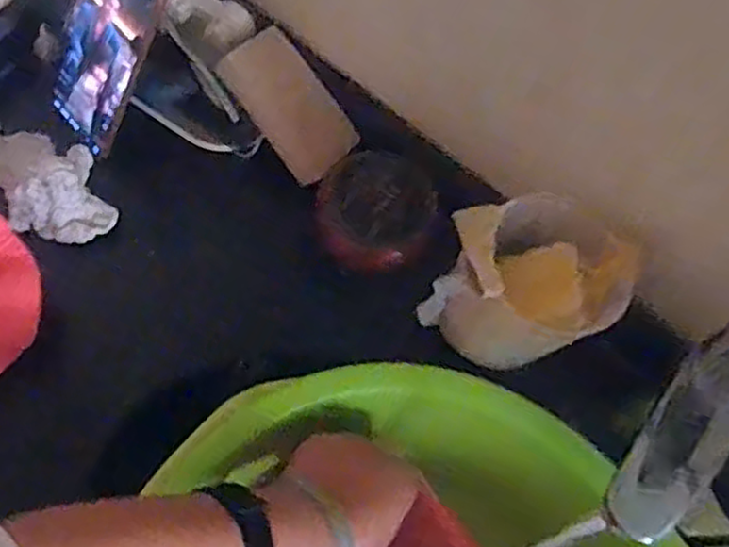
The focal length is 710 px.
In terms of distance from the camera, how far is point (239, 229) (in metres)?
0.53

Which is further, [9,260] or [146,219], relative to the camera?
[146,219]

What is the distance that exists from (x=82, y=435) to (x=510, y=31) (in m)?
0.40

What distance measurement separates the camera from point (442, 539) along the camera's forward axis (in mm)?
544

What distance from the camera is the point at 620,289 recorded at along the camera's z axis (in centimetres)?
47.5

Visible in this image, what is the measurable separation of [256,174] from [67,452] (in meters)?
0.24

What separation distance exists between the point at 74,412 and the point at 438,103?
339 millimetres

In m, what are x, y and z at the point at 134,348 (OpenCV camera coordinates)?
(-0.166, 0.054, 0.493)

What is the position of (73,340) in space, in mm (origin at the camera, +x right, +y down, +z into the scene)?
(-210, 49, 488)

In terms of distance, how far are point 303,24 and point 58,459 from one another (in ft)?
1.19

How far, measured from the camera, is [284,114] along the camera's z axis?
0.56 meters

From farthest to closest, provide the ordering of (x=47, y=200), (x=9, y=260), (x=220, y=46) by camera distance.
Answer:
(x=220, y=46)
(x=47, y=200)
(x=9, y=260)

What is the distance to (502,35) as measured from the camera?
50.3 centimetres

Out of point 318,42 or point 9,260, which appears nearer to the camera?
point 9,260

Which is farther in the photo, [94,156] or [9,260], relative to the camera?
[94,156]

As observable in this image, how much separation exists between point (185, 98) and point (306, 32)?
107mm

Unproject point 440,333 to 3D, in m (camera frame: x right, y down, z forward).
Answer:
(0.050, 0.041, 0.521)

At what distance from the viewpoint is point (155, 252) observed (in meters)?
0.51

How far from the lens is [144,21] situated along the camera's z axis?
17.74 inches

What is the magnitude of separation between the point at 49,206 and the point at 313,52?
0.23 metres

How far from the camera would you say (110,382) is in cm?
48.3

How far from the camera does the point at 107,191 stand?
1.697 feet

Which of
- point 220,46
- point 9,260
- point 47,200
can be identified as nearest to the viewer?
point 9,260
